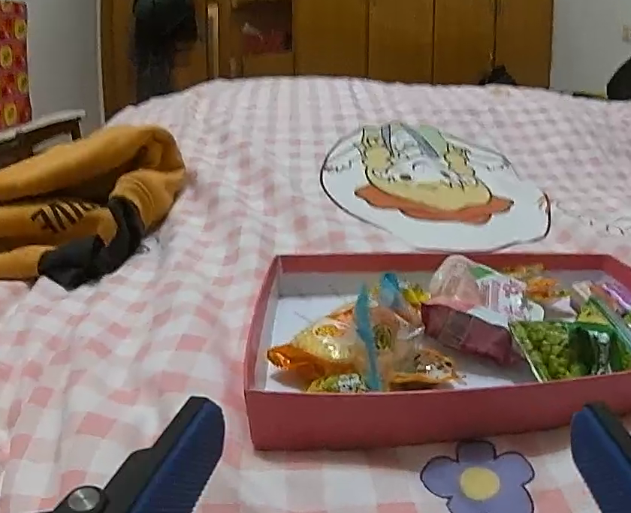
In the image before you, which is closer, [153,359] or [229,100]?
[153,359]

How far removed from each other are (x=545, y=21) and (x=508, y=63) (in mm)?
416

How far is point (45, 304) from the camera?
334mm

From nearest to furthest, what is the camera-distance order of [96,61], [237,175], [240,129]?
[237,175] → [240,129] → [96,61]

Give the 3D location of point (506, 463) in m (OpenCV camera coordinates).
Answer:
(0.082, 0.092, 0.177)

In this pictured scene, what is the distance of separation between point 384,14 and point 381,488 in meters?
2.768

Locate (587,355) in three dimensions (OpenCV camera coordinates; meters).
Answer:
(0.138, 0.051, 0.203)

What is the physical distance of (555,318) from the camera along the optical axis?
0.979ft

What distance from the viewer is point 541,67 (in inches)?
101.13

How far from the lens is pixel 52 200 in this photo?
0.440 metres

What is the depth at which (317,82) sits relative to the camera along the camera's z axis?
32.03 inches

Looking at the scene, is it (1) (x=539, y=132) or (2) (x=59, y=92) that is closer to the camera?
(1) (x=539, y=132)

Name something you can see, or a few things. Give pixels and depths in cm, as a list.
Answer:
- shallow red box (473, 418): 18.5 cm
- pink pack (479, 288): 26.7 cm
- folded orange garment (16, 219): 40.6 cm

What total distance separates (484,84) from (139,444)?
9.462ft

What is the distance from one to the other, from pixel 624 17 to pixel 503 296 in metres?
2.429

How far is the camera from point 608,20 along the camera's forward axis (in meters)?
1.884

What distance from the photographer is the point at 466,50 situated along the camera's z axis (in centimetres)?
253.2

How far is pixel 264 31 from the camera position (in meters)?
2.819
